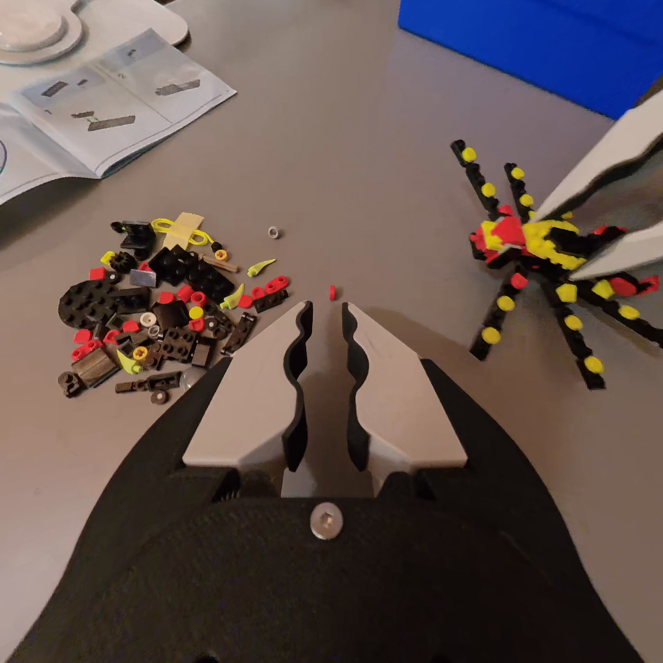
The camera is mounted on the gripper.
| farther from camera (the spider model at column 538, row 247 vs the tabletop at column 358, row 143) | the tabletop |
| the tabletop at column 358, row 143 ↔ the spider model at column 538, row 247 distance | 16.3 cm |
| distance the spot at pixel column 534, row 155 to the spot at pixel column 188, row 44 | 33.0 cm |
